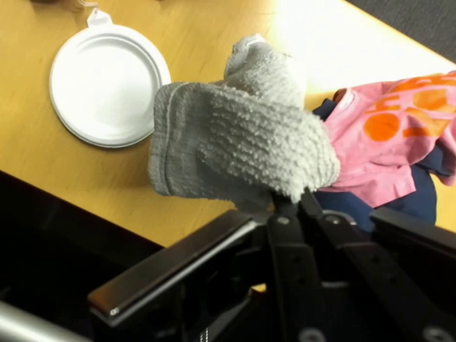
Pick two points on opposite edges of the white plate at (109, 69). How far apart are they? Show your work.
Real span: about 17.8 cm
Edges: (87, 141), (127, 27)
Span in the image = sqrt((127 - 87)^2 + (141 - 27)^2) = 121 px
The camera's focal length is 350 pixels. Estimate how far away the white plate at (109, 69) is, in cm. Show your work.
Distance from the camera = focal length * real span / span in the image = 350 * 17.8 / 121 = 51.5 cm
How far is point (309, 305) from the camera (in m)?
0.077
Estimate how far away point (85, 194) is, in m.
0.547
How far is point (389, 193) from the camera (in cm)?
44.9
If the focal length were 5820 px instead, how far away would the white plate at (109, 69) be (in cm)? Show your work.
Distance from the camera = focal length * real span / span in the image = 5820 * 17.8 / 121 = 856.2 cm
